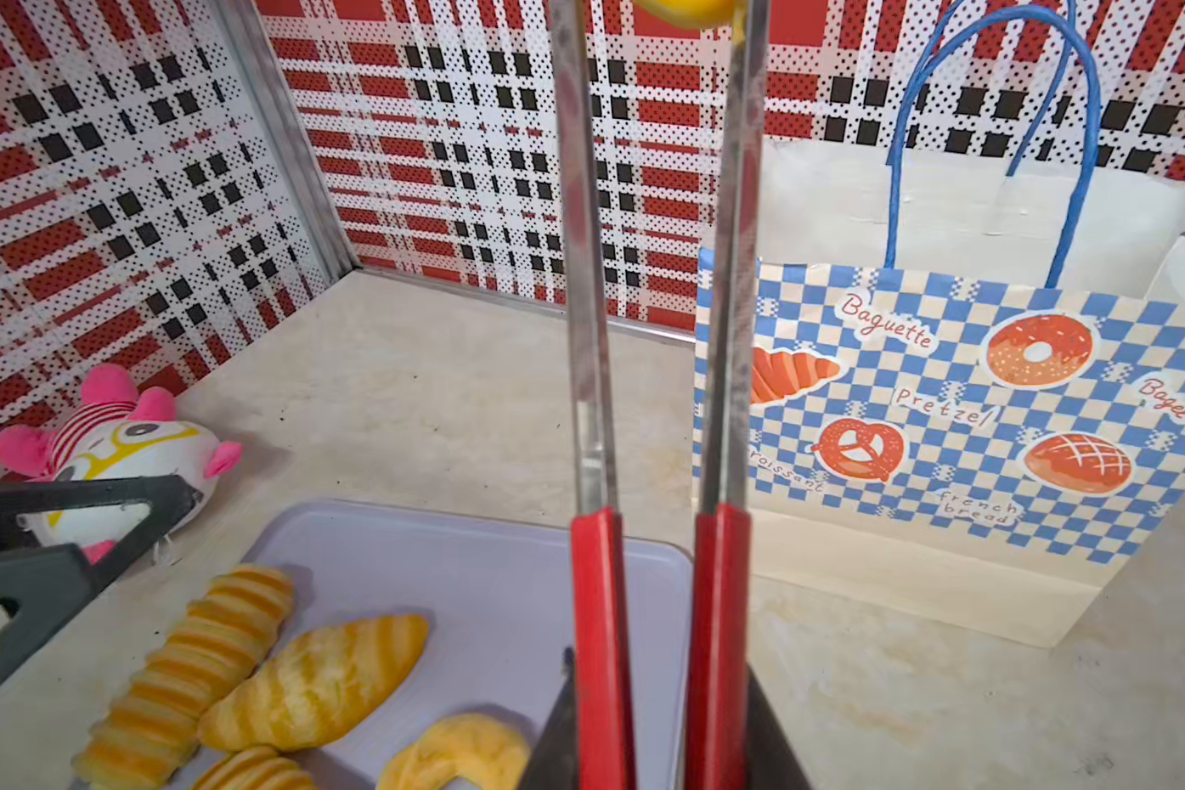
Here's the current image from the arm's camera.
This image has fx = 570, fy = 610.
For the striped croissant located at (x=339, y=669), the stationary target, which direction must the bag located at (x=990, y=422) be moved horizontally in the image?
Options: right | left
left
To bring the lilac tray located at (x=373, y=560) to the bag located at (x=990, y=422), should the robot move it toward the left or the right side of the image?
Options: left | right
right
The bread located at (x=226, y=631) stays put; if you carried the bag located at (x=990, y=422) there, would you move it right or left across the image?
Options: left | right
left
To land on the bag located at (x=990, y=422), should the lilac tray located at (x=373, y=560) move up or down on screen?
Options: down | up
up
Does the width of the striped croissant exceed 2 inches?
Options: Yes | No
Yes
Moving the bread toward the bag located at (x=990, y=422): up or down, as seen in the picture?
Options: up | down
up
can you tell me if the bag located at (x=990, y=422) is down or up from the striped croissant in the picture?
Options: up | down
up
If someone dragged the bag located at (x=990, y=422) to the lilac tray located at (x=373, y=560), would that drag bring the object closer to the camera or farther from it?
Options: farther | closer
farther
